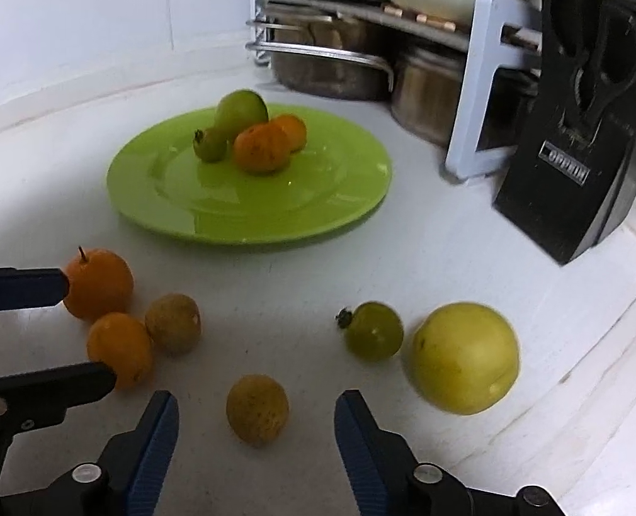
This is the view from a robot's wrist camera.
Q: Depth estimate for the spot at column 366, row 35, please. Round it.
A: Estimated at 40 centimetres.
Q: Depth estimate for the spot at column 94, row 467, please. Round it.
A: Estimated at 7 centimetres.
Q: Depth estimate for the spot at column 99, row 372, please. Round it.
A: Estimated at 11 centimetres.
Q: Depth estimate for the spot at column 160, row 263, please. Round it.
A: Estimated at 23 centimetres.
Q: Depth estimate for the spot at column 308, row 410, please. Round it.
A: Estimated at 16 centimetres.
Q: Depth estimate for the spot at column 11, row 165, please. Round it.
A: Estimated at 32 centimetres.
